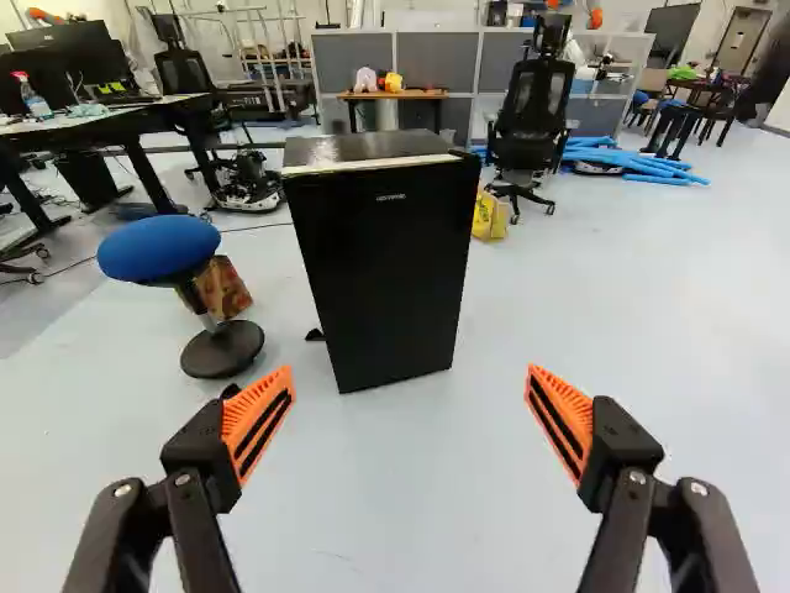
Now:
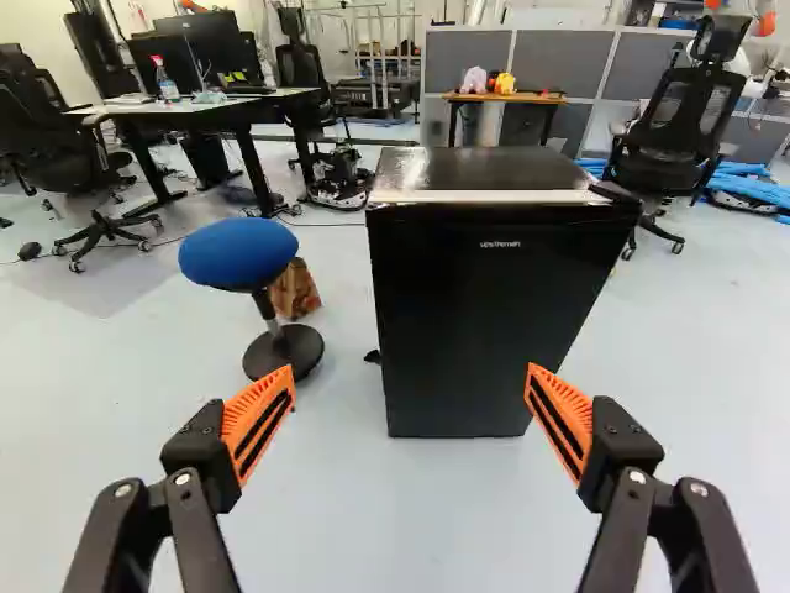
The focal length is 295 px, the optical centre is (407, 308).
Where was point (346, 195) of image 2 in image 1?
[258, 198]
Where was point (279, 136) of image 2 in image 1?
[172, 147]
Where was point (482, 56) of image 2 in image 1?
[368, 57]
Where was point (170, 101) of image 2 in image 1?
[42, 119]
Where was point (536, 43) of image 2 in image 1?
[414, 44]
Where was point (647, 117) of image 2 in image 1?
[510, 104]
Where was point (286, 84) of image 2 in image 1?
[171, 92]
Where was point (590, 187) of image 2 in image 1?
[449, 151]
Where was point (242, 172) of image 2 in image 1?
[133, 187]
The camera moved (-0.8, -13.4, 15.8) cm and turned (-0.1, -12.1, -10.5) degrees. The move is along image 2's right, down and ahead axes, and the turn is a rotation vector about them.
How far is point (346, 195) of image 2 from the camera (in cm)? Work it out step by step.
In image 1: (258, 198)
Lens distortion: small
Corrected for the turn = (258, 198) rotated by (0.1, 12.1, 10.5) degrees = (350, 187)
Disparity in y = 187 - 195 = -8 px, too small to triangulate
Depth: about 232.2 cm
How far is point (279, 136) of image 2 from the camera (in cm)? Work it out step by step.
In image 1: (172, 147)
Lens distortion: small
Corrected for the turn = (172, 147) rotated by (0.1, 12.1, 10.5) degrees = (288, 135)
Disparity in x = 288 - 279 = 9 px, too small to triangulate
Depth: about 423.1 cm
